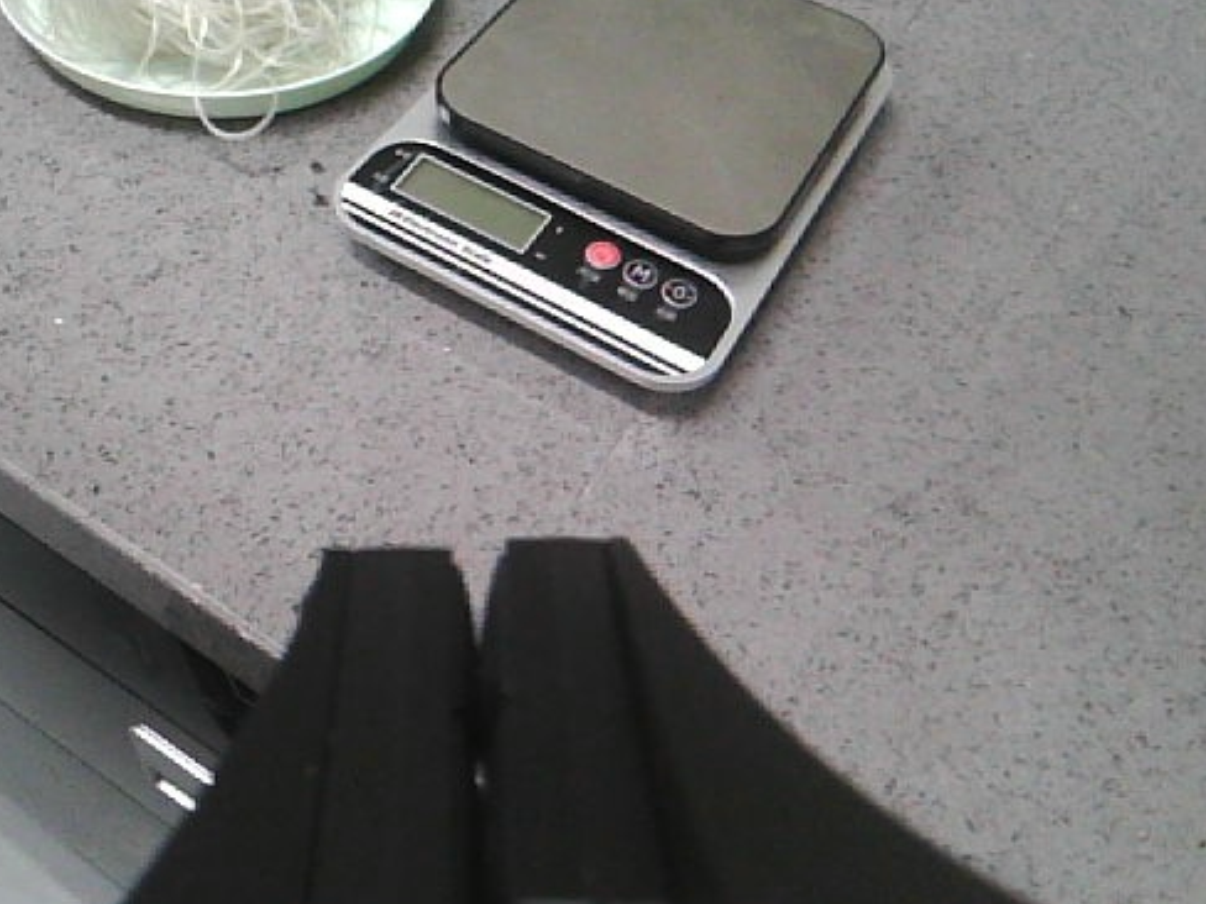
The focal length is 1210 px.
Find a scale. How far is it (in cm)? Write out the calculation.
Pixel: (614, 171)
Edge pixels: (466, 47), (799, 241)
Span in pixels = sqrt((799 - 466)^2 + (241 - 47)^2) = 385 px
Physical span: about 14.1 cm
Depth = focal length * physical span / span in pixels = 1210 * 14.1 / 385 = 44.3 cm
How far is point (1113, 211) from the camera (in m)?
0.48
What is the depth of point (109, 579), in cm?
37.0
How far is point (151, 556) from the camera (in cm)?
35.3
